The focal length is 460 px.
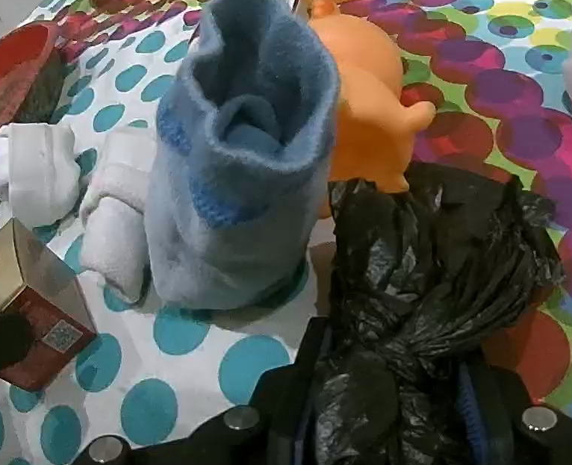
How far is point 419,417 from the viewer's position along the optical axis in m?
0.08

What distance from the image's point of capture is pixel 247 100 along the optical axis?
0.11 m

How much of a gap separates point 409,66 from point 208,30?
0.14 m

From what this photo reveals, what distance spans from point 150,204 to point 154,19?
0.26 metres

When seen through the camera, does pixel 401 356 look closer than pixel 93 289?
Yes

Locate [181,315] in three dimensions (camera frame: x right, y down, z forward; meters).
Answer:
(-0.039, 0.030, 0.165)

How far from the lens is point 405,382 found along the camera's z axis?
87 millimetres

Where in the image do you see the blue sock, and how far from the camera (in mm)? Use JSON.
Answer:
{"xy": [240, 156], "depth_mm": 78}

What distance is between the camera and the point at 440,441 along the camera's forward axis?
0.246ft

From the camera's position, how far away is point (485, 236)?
103mm

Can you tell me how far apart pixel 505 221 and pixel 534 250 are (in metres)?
0.01

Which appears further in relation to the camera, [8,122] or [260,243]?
[8,122]

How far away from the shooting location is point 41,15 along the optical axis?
441 millimetres

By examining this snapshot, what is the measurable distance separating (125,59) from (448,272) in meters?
0.28

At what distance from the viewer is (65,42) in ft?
1.28

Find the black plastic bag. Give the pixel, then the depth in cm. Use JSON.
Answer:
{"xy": [426, 289], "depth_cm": 10.0}

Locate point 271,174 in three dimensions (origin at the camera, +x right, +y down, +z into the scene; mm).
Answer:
(-3, -10, 81)

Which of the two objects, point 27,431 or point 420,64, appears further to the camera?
point 420,64

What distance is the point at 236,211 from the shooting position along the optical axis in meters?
0.09
